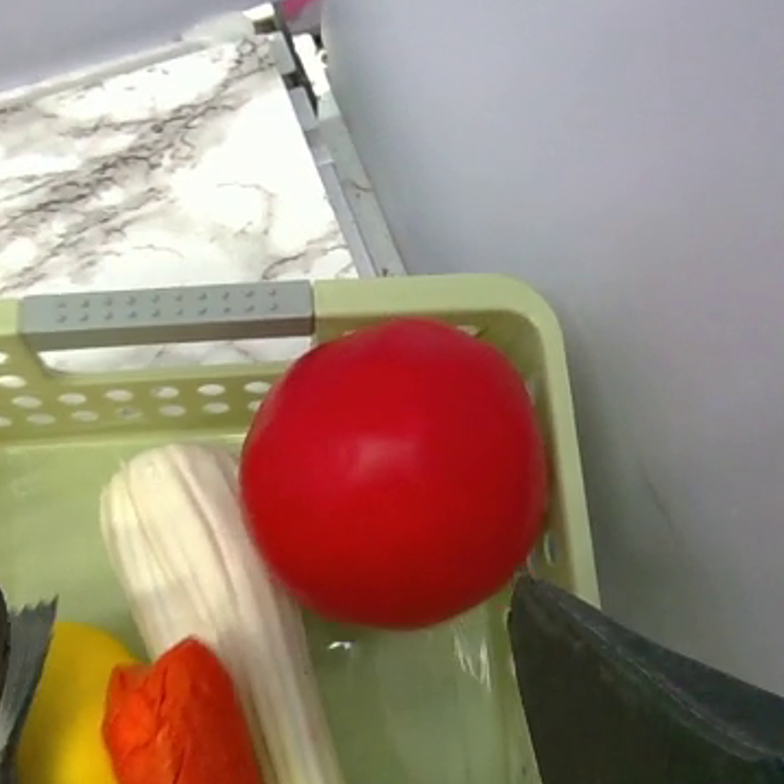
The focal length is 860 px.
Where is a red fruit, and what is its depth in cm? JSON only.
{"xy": [396, 472], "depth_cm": 19.3}
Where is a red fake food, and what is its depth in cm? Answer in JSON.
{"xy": [177, 734], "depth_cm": 19.9}
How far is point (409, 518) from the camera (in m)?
0.194
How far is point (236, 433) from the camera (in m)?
0.303
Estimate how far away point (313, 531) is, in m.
0.203
